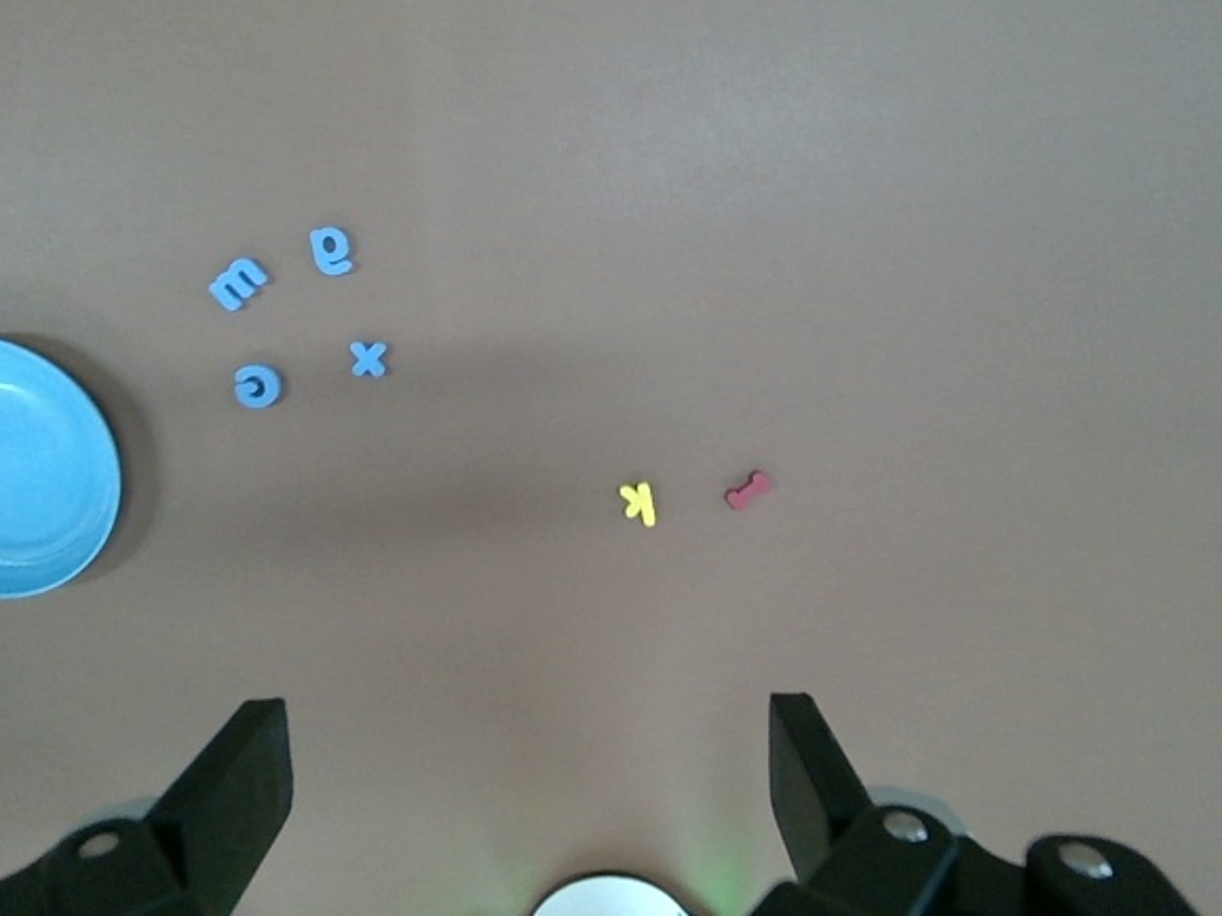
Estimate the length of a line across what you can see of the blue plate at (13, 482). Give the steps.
True size ≈ 19.1 cm
Edges: (12, 345), (12, 596)
Size in pixels = 596 − 345 = 251 px
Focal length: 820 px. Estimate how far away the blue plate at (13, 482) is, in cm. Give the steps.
Depth = focal length × true size ÷ size in pixels = 820 × 19.1 ÷ 251 = 62.4 cm
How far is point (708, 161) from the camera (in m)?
0.558
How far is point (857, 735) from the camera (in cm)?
65.8
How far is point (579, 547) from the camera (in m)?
0.622
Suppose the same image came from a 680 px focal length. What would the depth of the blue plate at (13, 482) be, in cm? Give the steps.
Depth = focal length × true size ÷ size in pixels = 680 × 19.1 ÷ 251 = 51.7 cm
